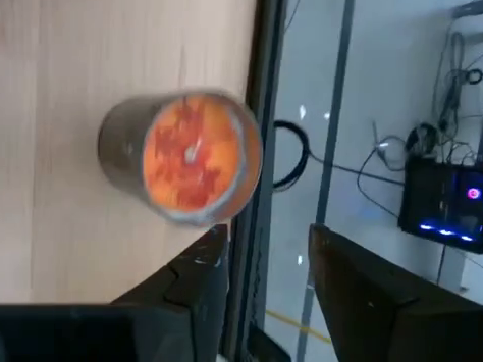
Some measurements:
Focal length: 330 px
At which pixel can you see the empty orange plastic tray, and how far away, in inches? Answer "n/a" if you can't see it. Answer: n/a
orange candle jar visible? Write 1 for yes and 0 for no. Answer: 1
